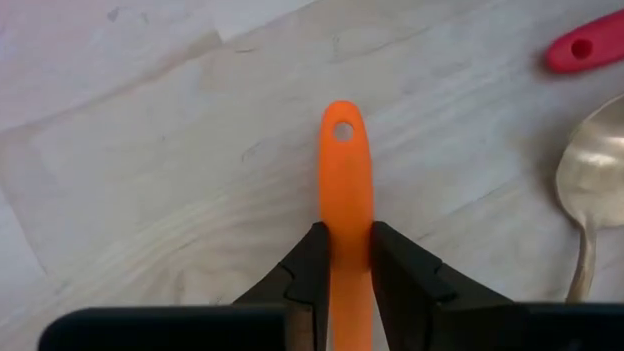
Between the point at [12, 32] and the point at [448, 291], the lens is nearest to the point at [448, 291].
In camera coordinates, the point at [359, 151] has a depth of 0.10 m.
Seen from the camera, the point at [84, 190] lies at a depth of 0.12 m.
